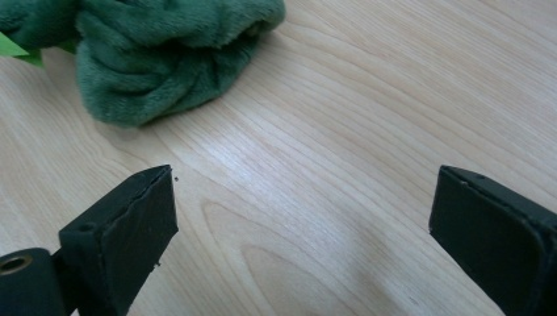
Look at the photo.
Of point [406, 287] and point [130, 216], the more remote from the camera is point [406, 287].
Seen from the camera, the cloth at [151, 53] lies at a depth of 0.128 meters.
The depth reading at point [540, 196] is 0.137 meters.
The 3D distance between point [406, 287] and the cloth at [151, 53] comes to 0.151 meters.
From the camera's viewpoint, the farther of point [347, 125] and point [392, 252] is point [347, 125].
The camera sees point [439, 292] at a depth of 0.119 meters.
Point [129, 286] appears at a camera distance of 0.066 meters.
